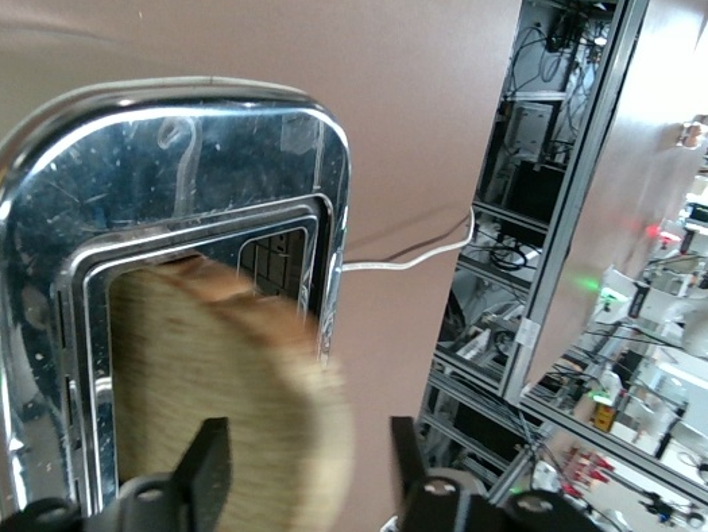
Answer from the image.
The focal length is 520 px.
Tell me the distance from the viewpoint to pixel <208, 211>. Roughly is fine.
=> approx. 18 centimeters
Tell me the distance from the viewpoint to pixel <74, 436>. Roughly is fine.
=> approx. 17 centimeters
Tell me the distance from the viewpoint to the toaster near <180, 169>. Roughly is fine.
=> approx. 16 centimeters
